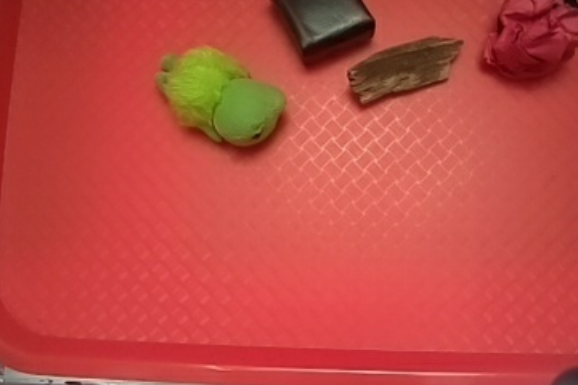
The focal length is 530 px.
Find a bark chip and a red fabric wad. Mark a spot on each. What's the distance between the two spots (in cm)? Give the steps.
Bark chip: pixel (405, 68), depth ≈ 29.2 cm
Red fabric wad: pixel (538, 28), depth ≈ 27.0 cm
Gap across the image ≈ 6.8 cm
Depth gap = 29.2 − 27.0 = 2.2 cm
Distance = √(gap across the image² + depth gap²) = √(6.8² + 2.2²) = 7.1 cm
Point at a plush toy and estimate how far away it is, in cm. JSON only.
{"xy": [220, 97], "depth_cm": 27.1}
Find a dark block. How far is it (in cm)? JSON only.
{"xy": [320, 2], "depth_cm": 28.1}
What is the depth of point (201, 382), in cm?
27.3
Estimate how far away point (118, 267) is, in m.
0.291
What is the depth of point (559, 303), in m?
0.283
